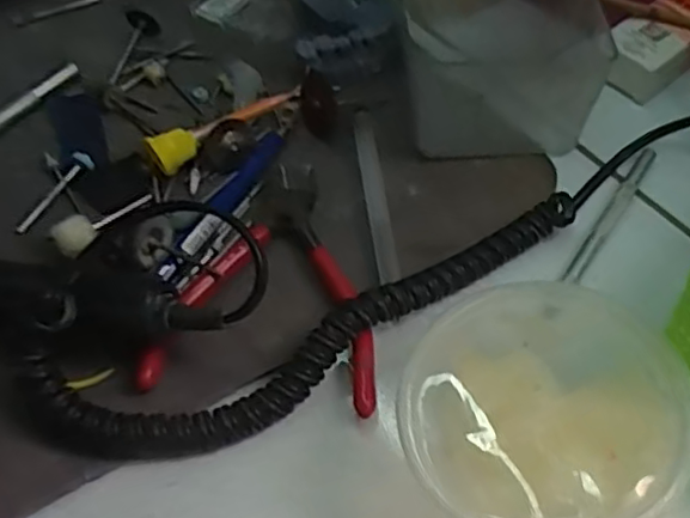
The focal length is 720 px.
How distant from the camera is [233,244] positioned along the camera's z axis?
13.23 inches

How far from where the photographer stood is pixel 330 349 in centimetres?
29.0

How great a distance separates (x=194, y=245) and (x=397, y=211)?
0.092 meters

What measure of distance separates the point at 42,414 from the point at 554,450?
0.188 meters

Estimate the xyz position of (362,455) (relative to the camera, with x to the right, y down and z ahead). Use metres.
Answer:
(0.007, 0.076, 0.275)

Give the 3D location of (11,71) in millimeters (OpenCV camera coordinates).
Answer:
(-159, -89, 409)

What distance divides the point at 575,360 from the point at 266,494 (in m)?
0.127

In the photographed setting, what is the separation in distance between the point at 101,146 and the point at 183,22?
0.097m

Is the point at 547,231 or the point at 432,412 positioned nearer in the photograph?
the point at 432,412

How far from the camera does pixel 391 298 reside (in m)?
0.298

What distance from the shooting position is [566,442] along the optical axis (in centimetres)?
24.3

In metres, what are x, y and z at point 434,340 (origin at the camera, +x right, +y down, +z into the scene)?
(0.033, 0.030, 0.260)

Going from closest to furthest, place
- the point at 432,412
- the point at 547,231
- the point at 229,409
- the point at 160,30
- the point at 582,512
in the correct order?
the point at 582,512 → the point at 432,412 → the point at 229,409 → the point at 547,231 → the point at 160,30

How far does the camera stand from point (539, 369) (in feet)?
0.864

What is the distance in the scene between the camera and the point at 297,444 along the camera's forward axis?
11.16 inches

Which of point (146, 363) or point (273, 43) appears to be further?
point (273, 43)

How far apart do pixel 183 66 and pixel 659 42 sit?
0.253 m

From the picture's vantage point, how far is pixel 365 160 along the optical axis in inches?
14.23

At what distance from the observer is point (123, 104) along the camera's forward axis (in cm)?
39.9

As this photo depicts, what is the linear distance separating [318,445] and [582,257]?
0.146 meters

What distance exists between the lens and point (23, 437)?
11.38 inches

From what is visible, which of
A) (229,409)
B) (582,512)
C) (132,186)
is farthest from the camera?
(132,186)

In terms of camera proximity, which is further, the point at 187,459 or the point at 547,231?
the point at 547,231
